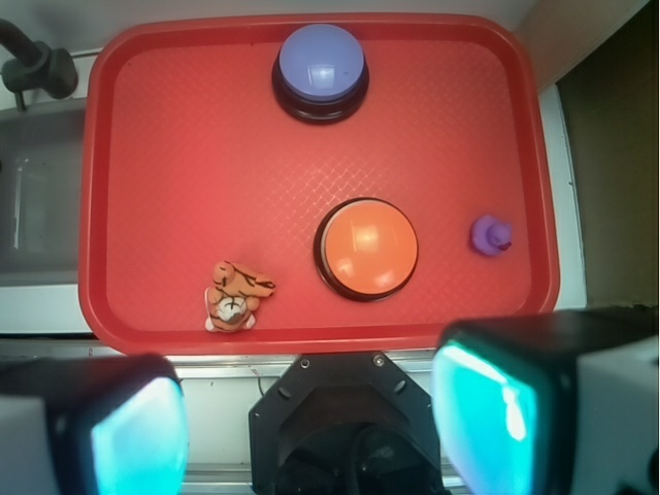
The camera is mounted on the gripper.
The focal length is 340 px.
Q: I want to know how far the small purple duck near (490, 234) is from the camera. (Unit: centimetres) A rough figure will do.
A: Approx. 29 centimetres.
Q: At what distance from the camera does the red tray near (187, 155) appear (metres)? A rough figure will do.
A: Approx. 0.30 metres.
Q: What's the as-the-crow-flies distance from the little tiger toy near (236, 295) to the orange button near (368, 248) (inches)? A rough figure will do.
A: Approx. 4 inches.
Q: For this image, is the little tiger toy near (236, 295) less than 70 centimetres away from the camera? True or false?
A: True.
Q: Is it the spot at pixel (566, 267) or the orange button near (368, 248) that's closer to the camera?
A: The orange button near (368, 248).
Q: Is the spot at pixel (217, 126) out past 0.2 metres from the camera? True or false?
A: True.
